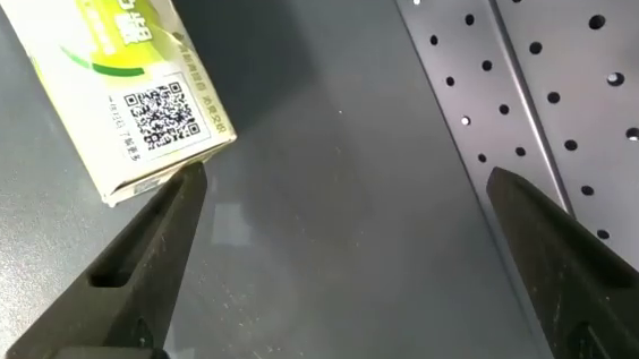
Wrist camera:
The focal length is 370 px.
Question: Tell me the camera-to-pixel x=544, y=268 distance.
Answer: 92 mm or so.

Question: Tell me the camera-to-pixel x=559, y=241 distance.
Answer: 88 mm or so.

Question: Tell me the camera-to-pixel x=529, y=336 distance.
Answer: 260 mm or so.

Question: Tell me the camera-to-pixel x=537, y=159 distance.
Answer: 195 mm or so.

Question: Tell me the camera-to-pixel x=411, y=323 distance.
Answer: 207 mm or so.

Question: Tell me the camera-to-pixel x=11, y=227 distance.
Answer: 125 mm or so.

